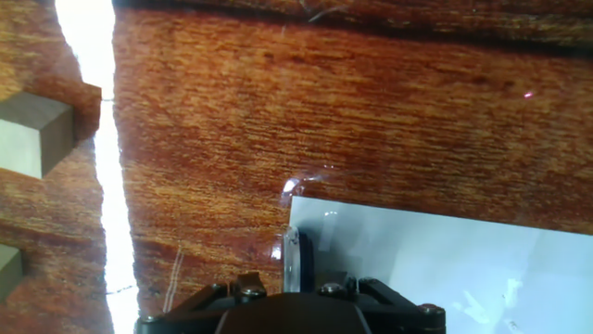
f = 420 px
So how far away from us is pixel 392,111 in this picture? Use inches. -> ~8.6 inches
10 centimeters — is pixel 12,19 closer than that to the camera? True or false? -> false
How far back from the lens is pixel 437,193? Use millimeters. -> ~242 millimeters
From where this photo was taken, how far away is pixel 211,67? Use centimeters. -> ~21.5 centimeters
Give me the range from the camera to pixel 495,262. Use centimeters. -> ~26.3 centimeters
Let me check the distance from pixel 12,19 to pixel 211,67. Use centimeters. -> ~10.3 centimeters
